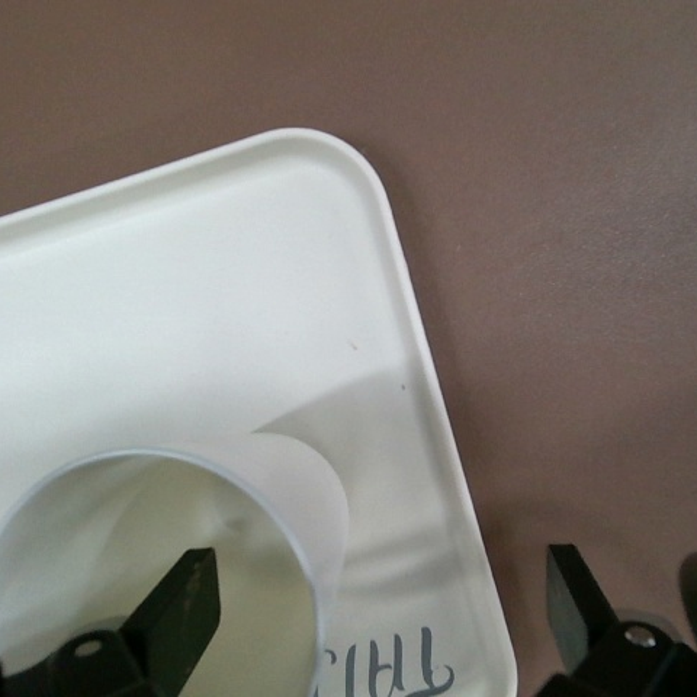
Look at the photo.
> Which direction of camera yaw, left or right, would bring the tray seen at 219,291 closer to the middle of the image?
left
> Judging by the camera image, is 'the gripper is not to the right of the cup seen at 100,529' false or true?
false
